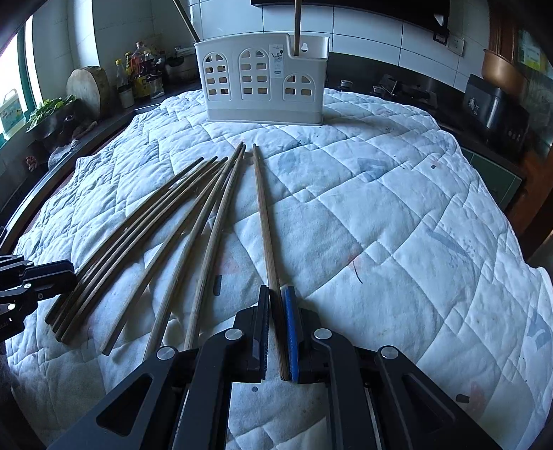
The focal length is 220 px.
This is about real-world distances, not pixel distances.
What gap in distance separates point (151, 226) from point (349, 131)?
285 millimetres

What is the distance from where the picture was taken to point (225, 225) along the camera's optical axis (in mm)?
167

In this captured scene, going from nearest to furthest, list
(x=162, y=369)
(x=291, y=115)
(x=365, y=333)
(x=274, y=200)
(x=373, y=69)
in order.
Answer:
(x=162, y=369), (x=365, y=333), (x=274, y=200), (x=291, y=115), (x=373, y=69)

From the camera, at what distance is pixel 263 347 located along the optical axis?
7.2 cm

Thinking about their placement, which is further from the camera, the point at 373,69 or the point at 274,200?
the point at 373,69

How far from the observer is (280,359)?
98 mm

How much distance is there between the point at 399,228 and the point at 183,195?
0.19m

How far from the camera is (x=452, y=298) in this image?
0.12 metres

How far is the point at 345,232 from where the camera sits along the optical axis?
0.525 ft

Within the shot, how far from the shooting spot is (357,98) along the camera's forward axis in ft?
1.41

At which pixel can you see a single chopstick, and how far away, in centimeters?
(262,209), 17.4 centimeters

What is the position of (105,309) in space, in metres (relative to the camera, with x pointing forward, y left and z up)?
(0.113, 0.124, -0.059)

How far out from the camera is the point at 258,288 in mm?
132

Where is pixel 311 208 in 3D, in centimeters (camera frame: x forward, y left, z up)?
(17.8, -2.9, 1.4)

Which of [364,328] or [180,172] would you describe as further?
[180,172]

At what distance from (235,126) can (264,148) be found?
0.09 meters

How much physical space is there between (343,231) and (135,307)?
161 mm

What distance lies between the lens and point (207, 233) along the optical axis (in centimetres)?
16.0
